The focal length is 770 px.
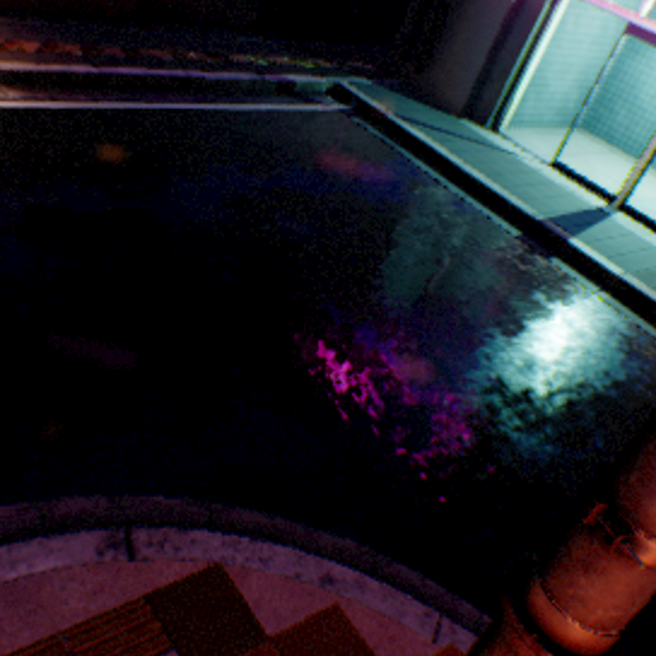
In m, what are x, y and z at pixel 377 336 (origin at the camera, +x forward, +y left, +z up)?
(7.40, -0.42, -0.03)

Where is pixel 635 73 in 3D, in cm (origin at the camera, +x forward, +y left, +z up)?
(1428, -548, 471)

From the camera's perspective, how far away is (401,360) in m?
7.23

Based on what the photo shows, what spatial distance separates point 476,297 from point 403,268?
2.75ft

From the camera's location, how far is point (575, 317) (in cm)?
914

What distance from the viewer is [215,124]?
33.1ft

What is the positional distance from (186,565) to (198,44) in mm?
9563

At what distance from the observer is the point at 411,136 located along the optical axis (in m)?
11.7

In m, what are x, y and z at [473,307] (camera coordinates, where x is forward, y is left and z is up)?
(8.50, -1.50, 0.28)

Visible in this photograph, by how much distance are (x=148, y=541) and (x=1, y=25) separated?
8309 mm

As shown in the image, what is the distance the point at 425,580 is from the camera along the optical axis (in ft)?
17.5

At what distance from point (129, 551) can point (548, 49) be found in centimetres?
1131

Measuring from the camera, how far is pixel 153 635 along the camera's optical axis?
4.08 m

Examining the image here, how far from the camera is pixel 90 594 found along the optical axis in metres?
4.11

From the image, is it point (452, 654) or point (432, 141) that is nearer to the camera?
point (452, 654)

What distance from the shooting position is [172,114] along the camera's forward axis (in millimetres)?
9858

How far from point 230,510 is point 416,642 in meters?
1.36

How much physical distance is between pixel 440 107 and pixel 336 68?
1.92 metres

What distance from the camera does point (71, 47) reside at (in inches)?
393
